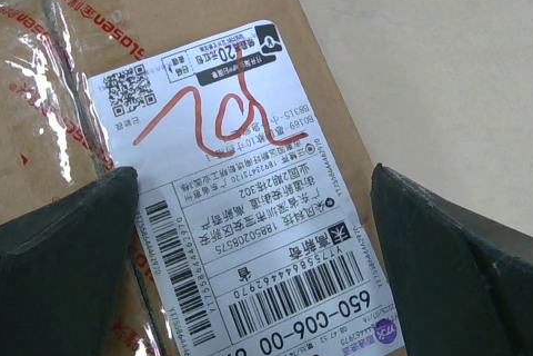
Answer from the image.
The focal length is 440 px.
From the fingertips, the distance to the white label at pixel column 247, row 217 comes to 1.9 cm.
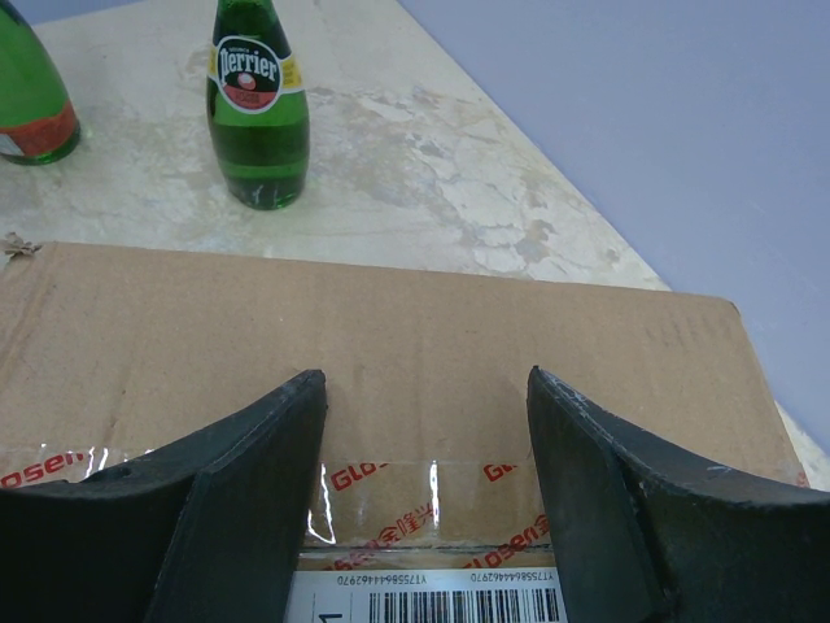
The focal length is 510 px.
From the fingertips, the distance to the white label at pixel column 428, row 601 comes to 5.7 cm.
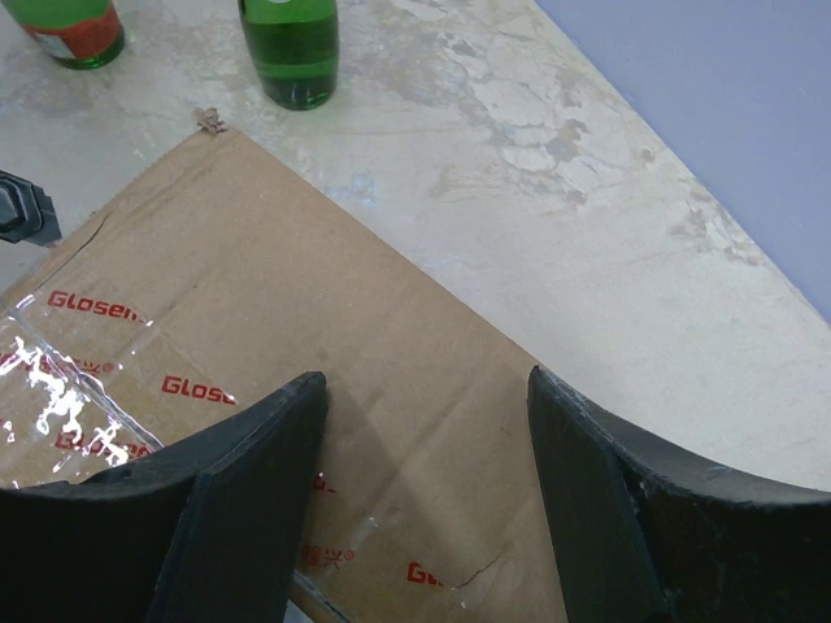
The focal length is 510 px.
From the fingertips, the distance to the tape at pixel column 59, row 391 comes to 10.1 cm.
